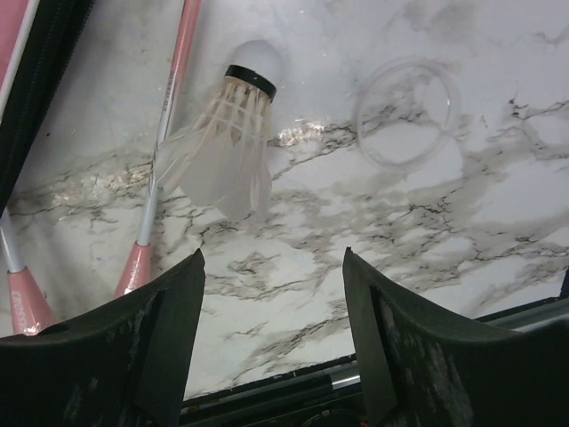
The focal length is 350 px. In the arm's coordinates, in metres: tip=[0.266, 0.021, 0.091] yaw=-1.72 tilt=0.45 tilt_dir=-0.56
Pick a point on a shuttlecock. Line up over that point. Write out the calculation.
Shuttlecock: pixel (212, 159)
Going straight down, the gripper lands at: (252, 191)
Error right in the picture ~ -0.022 m
Error up in the picture ~ 0.038 m
Picture right, in the arm's axes = (cos(yaw), sin(yaw)) = (cos(-1.72), sin(-1.72)) = (-0.149, -0.989)
Picture up, in the arm's axes = (-sin(yaw), cos(yaw)) = (0.989, -0.149)
Move = error right * picture right + error up * picture up = -0.022 * (-0.149, -0.989) + 0.038 * (0.989, -0.149) = (0.041, 0.016) m
New position = tip + move = (0.266, 0.021) + (0.041, 0.016) = (0.307, 0.037) m
Length of the move = sqrt(0.041**2 + 0.016**2) = 0.044 m
Lined up already (within 0.02 m)? 0.044 >= 0.02, so no
